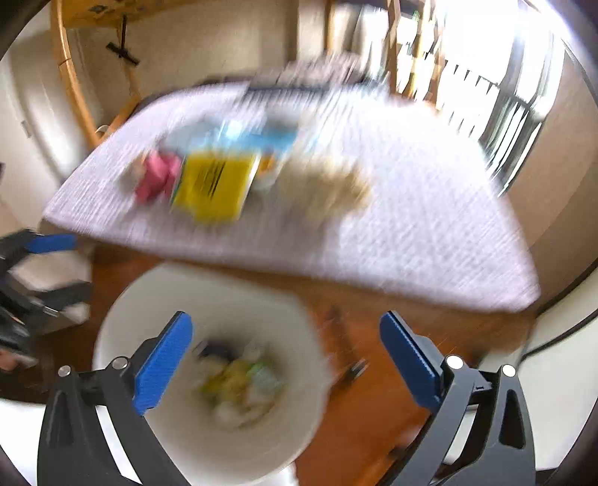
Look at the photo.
What is the direct line distance between the point at column 370, row 157 and the point at column 136, row 406 (mm)? Format: JSON Answer: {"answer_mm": 290}
How far away does the point at column 314, row 67 sit from the point where this was shot (mm)? Format: JSON Answer: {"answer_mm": 1588}
Which of the point at column 350, row 101 or the point at column 370, row 157 is the shorter distance from the camera? Format: JSON Answer: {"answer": "point at column 370, row 157"}
The point at column 229, row 153 — depth (mm)? Format: JSON Answer: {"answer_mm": 174}
Is the point at column 217, row 109 nearer to the camera than the point at column 136, row 406, or the other way round? Format: JSON Answer: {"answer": "point at column 136, row 406"}
Camera-to-point at column 453, row 345 range (mm)? Format: JSON Answer: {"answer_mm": 127}
The point at column 453, row 345 from the point at column 350, row 101, distance (mm)? Format: JSON Answer: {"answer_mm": 408}
